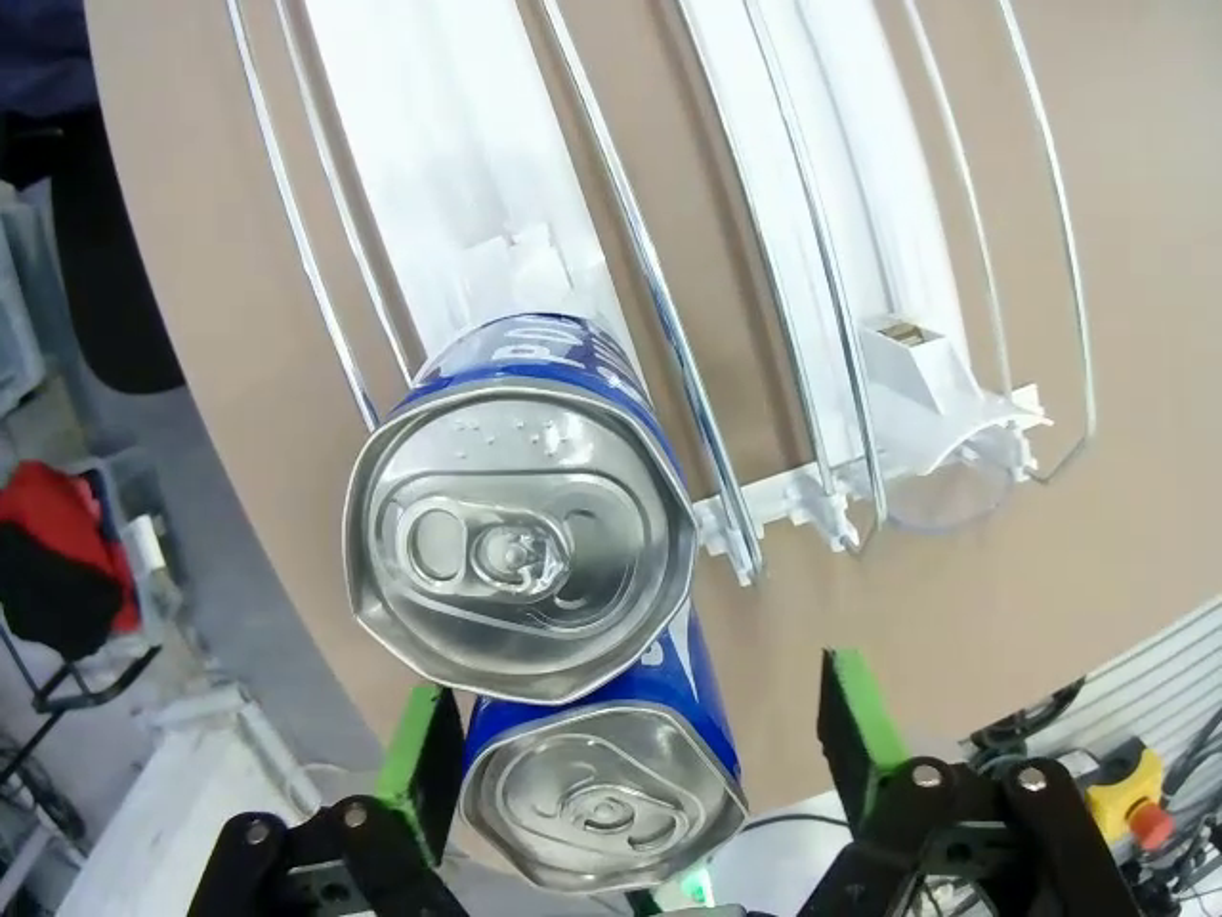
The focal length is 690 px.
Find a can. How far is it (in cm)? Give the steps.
Location: (520, 524)
Edges: (400, 409), (661, 627)
Size in the image = sqrt((661 - 400)^2 + (627 - 409)^2) = 340 px
True size: about 4.9 cm
Distance = focal length * true size / size in the image = 690 * 4.9 / 340 = 9.9 cm
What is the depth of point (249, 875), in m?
0.078
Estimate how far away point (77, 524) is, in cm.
95.5
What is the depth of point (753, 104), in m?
0.196
